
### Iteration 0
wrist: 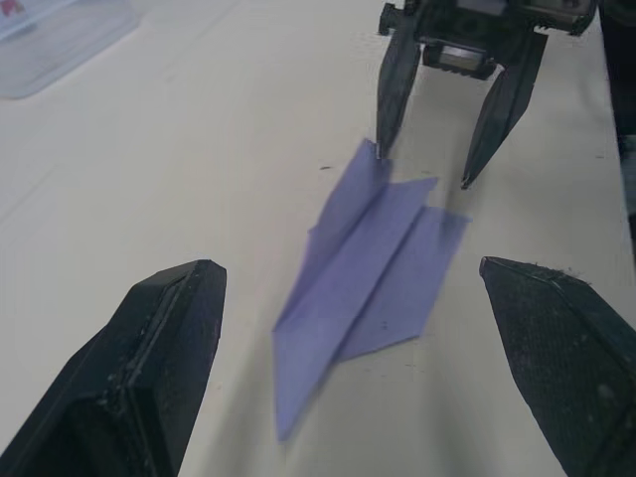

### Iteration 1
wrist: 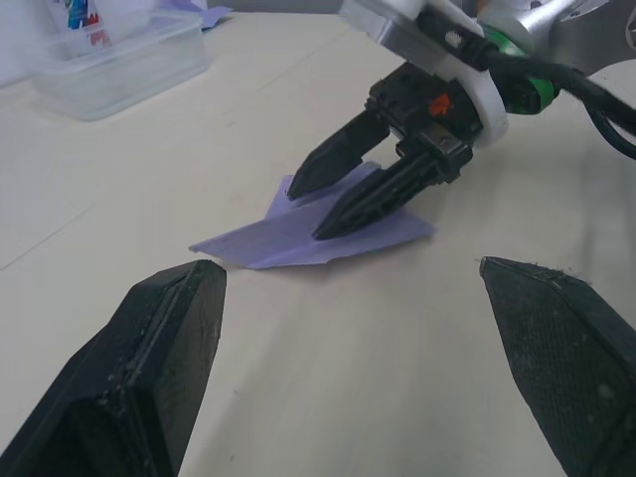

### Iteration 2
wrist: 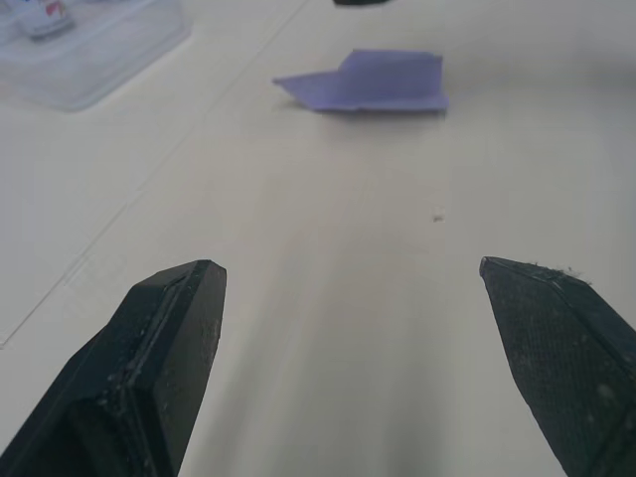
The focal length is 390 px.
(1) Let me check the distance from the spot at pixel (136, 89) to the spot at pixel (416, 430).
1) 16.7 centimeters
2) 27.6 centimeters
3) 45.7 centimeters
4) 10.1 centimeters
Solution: 3)
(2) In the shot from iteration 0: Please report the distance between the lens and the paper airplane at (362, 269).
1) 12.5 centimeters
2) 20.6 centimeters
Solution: 2)
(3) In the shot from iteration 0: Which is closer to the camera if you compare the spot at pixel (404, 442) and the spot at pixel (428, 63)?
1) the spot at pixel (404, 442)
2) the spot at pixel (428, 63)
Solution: 1)
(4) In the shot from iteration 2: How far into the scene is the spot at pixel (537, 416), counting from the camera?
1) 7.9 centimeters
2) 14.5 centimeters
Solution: 1)
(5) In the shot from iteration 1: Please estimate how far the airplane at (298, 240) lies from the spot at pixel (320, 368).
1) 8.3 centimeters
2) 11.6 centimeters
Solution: 1)
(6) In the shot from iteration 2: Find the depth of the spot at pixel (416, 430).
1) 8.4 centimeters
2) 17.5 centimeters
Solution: 2)
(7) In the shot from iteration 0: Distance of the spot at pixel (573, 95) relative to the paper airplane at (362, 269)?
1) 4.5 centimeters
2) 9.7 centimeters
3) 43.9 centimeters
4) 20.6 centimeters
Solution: 4)
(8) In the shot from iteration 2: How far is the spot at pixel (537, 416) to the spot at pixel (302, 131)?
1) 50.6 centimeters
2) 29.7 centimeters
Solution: 2)
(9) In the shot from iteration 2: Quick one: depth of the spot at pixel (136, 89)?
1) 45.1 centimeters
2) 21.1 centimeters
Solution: 1)
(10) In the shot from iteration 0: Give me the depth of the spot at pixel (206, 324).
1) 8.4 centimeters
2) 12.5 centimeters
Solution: 1)
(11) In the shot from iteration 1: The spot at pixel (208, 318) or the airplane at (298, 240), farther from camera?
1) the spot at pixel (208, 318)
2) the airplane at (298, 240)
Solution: 2)
